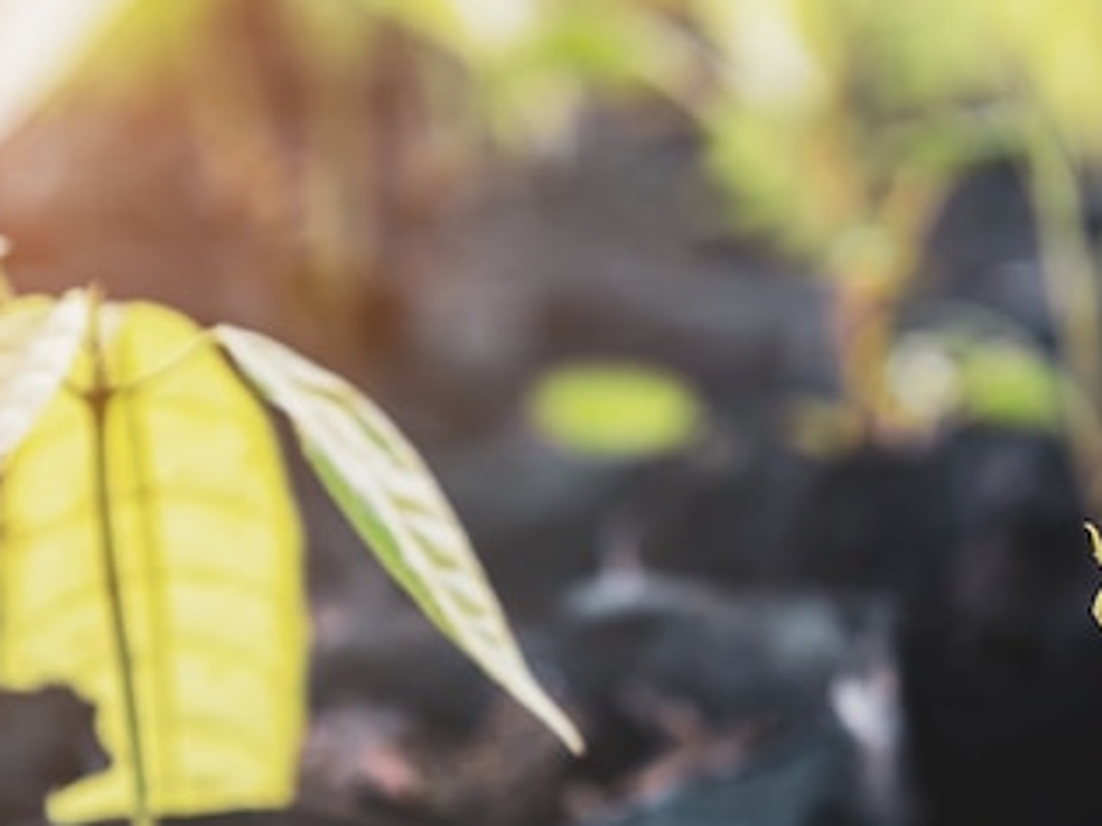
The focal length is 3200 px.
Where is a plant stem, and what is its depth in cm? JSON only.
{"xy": [134, 750], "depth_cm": 30.5}
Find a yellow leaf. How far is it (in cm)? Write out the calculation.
Position in the image: (162, 575)
Edge pixels: (124, 306), (190, 813)
Apparent size = sqrt((190 - 124)^2 + (813 - 306)^2) = 511 px
Real size: about 5.4 cm
Distance from the camera = focal length * real size / apparent size = 3200 * 5.4 / 511 = 33.8 cm
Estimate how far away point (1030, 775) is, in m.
0.502
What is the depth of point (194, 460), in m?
0.332
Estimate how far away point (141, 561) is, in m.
0.335
